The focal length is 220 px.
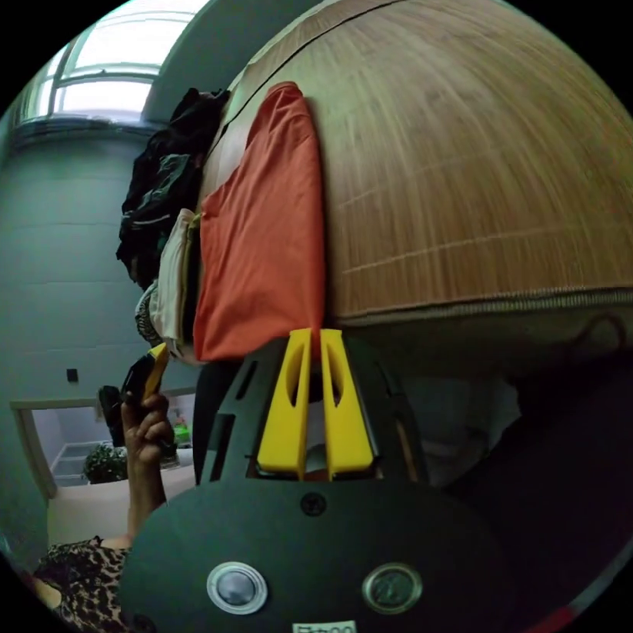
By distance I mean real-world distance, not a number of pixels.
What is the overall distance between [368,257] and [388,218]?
43 mm

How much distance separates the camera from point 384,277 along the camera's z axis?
0.192 m

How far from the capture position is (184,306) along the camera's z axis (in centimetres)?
66.2

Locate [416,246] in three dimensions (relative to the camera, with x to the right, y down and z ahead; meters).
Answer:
(0.086, -0.062, 0.172)

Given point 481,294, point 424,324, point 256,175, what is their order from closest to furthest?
point 481,294, point 424,324, point 256,175

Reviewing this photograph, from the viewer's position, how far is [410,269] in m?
0.174

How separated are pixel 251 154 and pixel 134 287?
2.362 m

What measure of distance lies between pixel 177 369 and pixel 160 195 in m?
2.028

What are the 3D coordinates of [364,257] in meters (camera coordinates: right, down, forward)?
(0.048, -0.060, 0.209)

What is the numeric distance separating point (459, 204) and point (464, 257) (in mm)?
47

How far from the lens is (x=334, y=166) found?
0.813ft

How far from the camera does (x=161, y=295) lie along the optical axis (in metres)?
0.805

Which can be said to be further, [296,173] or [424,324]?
[296,173]

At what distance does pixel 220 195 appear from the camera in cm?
50.2

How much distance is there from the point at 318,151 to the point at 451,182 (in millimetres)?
206

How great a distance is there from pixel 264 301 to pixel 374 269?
0.170m

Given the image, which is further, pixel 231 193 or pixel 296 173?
pixel 231 193

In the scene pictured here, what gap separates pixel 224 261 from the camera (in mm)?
423

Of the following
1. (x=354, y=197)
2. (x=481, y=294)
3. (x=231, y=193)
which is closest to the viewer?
(x=481, y=294)

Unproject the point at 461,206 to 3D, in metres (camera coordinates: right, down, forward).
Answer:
(0.118, -0.094, 0.143)

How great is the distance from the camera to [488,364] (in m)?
0.161

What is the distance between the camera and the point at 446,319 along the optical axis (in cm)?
15.2

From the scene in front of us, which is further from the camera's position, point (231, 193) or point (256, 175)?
point (231, 193)
